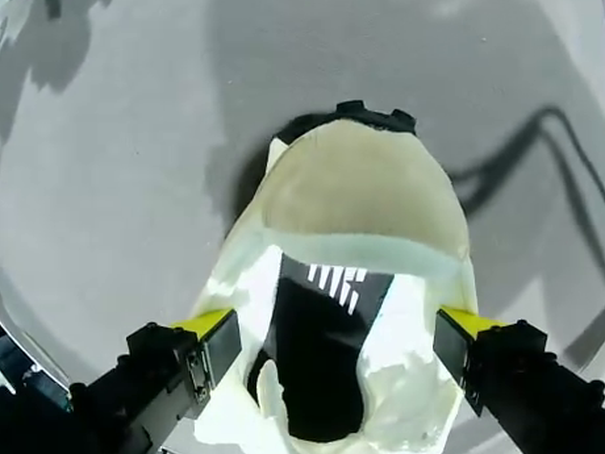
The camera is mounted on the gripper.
Operator: How much further away from here is pixel x=204, y=216 than pixel x=442, y=157? Give it in centimeters. Return JSON.
Robot: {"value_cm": 2.4}
Operator: Depth reading at pixel x=186, y=173? Give it in centimeters. Return JSON.
Robot: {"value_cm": 17.1}
Operator: Which is closest to the camera between pixel x=192, y=224 and pixel x=250, y=108? Return JSON.
Robot: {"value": "pixel x=250, y=108"}
Operator: I want to know how far pixel x=530, y=287 is from the camera. Give it in centimeters. Return JSON.
Robot: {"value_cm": 17.3}
Operator: Estimate how far from the lens pixel x=520, y=271 is. Give it in centimeters. Return JSON.
Robot: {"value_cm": 17.0}
